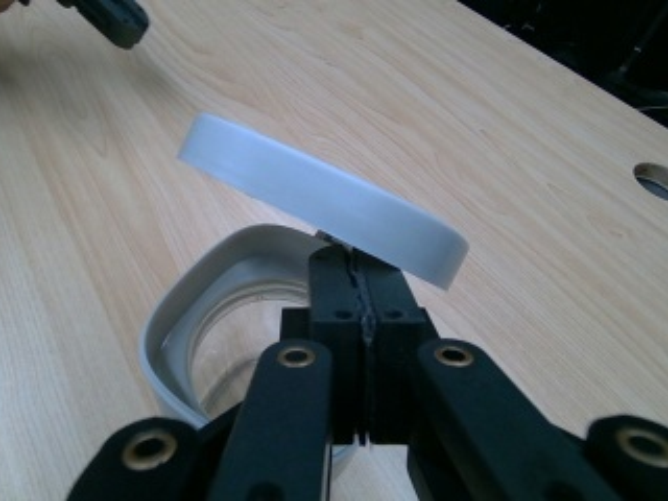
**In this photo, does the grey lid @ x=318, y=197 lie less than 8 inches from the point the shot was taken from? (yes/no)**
Yes

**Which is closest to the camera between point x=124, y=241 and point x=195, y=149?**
point x=195, y=149

